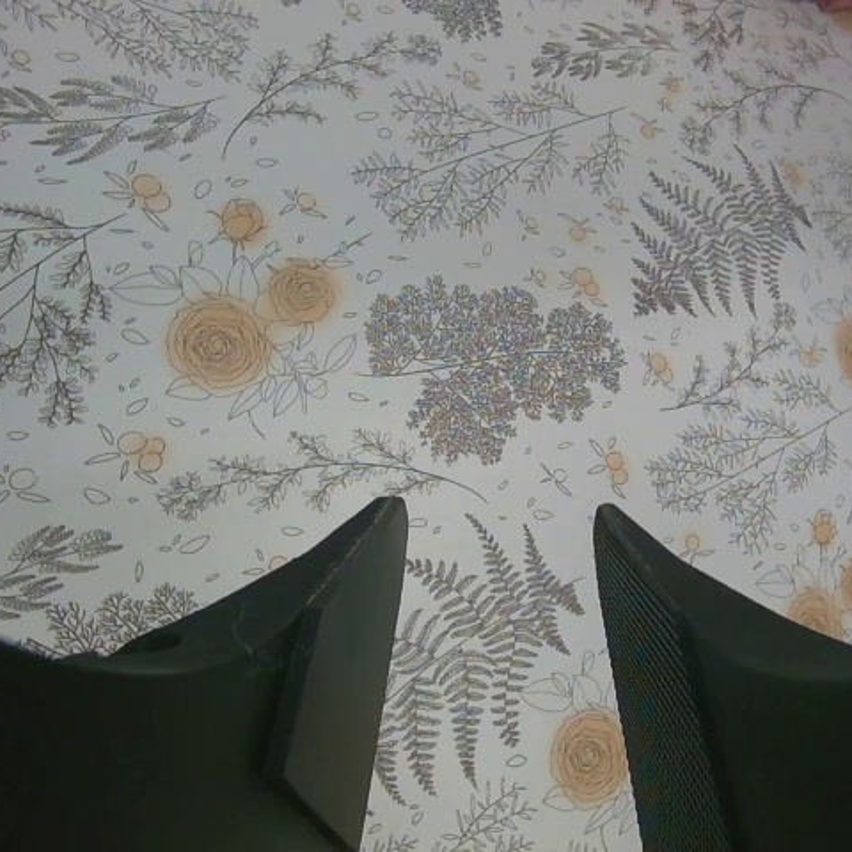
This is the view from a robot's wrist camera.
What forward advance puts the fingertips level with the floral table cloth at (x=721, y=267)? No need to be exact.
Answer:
For the fingertips to be even with the floral table cloth at (x=721, y=267), the arm must advance 0.24m.
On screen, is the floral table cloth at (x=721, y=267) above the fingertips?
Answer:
Yes.
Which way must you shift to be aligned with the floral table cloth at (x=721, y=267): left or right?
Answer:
To reach the floral table cloth at (x=721, y=267), the hand has to go right.
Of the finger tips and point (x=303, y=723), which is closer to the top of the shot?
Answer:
The finger tips are closer to the top edge than point (x=303, y=723).
